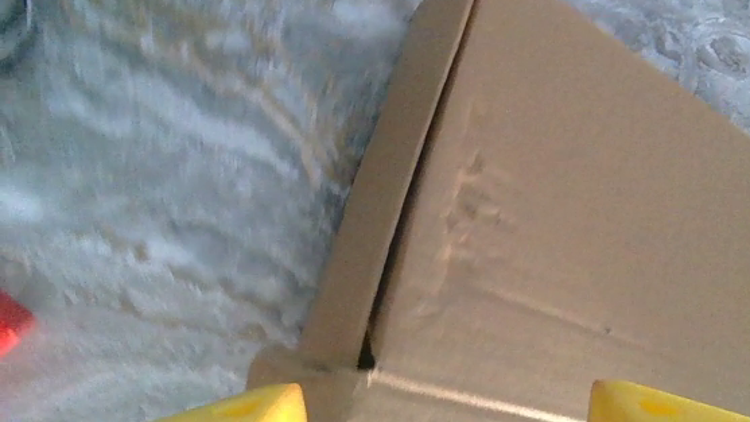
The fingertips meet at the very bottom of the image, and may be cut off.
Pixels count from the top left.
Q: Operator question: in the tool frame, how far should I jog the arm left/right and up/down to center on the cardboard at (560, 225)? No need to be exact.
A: Move the gripper 0.05 m right and 0.02 m down.
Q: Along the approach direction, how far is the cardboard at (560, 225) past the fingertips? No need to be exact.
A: Looks like 0.11 m.
